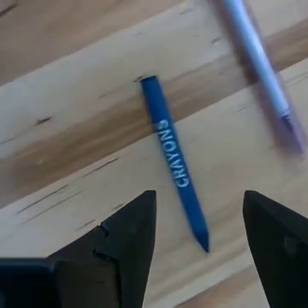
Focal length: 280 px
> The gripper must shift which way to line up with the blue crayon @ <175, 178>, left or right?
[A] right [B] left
[B] left
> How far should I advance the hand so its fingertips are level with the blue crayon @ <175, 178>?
21 millimeters
